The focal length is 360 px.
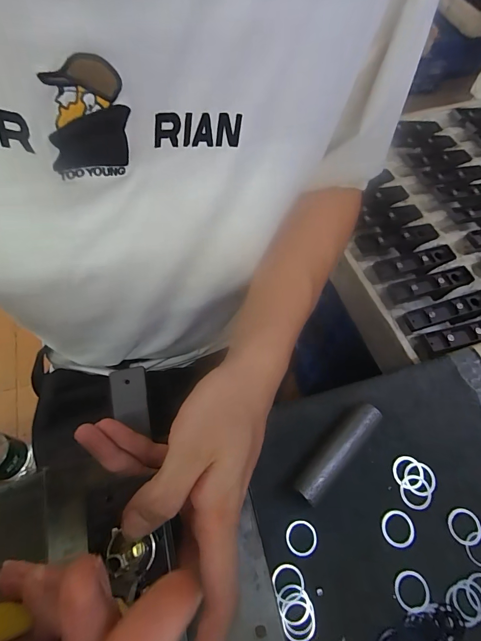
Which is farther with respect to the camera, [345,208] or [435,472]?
[345,208]

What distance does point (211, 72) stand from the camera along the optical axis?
0.618 feet

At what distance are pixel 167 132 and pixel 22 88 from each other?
7.1cm

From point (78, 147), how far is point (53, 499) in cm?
23.9

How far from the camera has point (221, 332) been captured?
1.362ft

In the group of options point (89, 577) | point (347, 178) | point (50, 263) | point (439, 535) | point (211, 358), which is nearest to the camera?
point (89, 577)

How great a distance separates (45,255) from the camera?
0.23 meters

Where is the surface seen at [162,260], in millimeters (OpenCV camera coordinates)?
(-60, -46, 273)

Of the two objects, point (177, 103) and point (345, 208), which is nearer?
point (177, 103)

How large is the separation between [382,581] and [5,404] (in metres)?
1.09

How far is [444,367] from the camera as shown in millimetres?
340

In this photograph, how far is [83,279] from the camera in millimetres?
255

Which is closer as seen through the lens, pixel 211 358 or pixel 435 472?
pixel 435 472

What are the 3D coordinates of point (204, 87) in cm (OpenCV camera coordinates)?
(-1.9, -12.6, 19.2)

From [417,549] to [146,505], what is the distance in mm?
218

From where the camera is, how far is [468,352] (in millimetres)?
350

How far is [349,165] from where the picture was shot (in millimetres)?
311

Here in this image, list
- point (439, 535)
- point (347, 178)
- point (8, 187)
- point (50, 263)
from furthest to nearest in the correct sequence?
point (347, 178) > point (439, 535) > point (50, 263) > point (8, 187)

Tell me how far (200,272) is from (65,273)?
0.10 m

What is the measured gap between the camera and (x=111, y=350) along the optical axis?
350 mm

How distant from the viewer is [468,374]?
33.8 centimetres

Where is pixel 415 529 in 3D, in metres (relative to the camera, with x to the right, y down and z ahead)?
(0.138, 0.165, 0.280)

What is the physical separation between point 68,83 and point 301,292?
0.643ft
